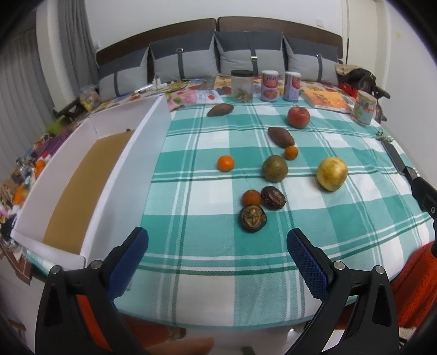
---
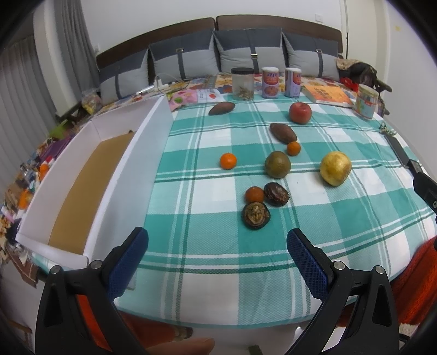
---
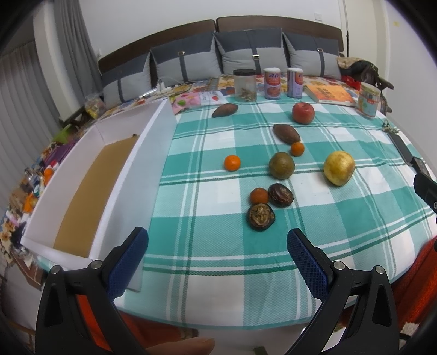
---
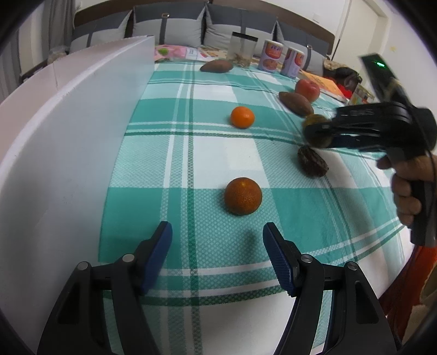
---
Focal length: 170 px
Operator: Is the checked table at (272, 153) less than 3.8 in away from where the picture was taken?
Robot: No
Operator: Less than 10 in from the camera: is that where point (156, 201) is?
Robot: Yes
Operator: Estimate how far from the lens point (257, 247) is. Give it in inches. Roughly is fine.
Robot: 5 in
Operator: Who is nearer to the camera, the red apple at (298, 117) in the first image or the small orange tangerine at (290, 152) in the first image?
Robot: The small orange tangerine
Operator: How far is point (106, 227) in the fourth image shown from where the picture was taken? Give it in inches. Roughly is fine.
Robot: 5 in
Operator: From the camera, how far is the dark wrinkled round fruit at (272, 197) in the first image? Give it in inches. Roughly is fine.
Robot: 10 in
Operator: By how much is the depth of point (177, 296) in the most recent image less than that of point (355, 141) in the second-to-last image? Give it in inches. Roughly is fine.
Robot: 9 in
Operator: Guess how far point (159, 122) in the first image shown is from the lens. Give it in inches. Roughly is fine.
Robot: 16 in
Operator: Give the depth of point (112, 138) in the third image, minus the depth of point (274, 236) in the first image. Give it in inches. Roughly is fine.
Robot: 11 in
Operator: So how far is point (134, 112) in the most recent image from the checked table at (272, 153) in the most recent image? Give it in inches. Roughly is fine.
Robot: 8 in
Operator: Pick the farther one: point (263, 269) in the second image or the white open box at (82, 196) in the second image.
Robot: The white open box at (82, 196) in the second image
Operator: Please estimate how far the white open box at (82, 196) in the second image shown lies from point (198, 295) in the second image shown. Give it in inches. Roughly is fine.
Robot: 15 in
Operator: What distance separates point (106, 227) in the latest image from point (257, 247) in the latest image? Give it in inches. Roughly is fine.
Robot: 5 in
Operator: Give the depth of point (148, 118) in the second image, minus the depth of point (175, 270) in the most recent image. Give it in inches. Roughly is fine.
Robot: 9 in
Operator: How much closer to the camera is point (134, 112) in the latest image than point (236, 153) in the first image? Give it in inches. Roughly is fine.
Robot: 6 in
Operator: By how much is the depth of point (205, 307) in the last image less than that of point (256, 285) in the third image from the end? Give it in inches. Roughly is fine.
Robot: 4 in
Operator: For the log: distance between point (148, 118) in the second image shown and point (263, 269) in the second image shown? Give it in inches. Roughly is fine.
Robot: 14 in
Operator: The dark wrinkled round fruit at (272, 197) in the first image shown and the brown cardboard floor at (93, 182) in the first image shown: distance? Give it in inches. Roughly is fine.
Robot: 16 in
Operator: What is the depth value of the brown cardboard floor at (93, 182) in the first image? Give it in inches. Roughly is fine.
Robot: 14 in
